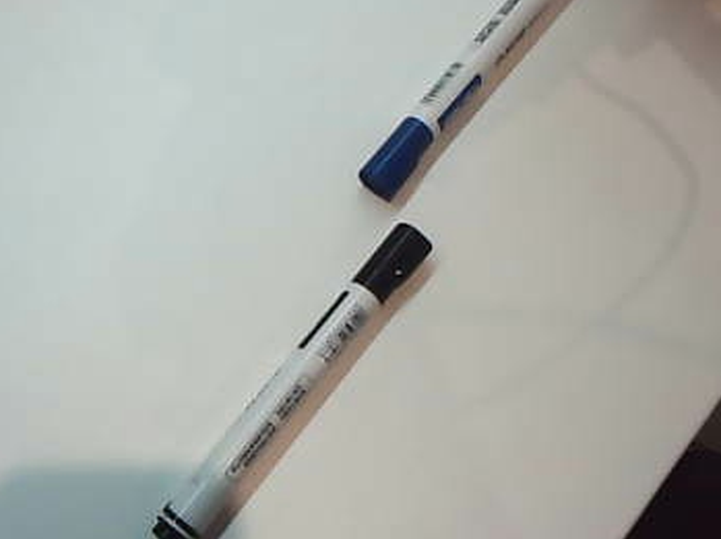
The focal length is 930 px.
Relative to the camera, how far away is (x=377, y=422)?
1.126 feet

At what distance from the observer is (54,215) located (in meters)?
0.356

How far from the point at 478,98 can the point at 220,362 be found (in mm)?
152

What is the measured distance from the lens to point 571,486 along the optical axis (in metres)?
0.343

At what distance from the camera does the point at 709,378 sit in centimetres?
36.0

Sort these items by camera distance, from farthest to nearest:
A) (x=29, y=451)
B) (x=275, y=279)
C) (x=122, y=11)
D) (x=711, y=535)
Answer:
(x=711, y=535) → (x=122, y=11) → (x=275, y=279) → (x=29, y=451)

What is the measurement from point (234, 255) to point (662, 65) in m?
0.198

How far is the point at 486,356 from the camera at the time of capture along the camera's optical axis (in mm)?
355

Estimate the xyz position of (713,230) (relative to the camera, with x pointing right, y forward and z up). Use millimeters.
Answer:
(139, 379, 16)

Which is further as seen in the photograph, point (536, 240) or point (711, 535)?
point (711, 535)

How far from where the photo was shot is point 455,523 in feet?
1.098

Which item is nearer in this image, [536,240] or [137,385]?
[137,385]

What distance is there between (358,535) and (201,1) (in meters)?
0.226

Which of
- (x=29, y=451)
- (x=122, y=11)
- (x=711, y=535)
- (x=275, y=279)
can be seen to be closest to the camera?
(x=29, y=451)

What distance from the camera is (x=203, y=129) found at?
1.225ft

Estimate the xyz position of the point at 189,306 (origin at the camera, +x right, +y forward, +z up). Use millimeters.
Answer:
(-65, 350, -14)

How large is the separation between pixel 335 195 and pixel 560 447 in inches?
4.99

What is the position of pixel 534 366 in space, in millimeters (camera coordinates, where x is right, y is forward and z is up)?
(65, 355, -36)

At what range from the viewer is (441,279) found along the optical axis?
1.190 feet

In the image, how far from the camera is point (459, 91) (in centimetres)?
37.4

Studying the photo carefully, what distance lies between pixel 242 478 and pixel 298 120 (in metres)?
0.144

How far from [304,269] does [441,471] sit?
90mm

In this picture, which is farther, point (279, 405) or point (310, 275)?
point (310, 275)
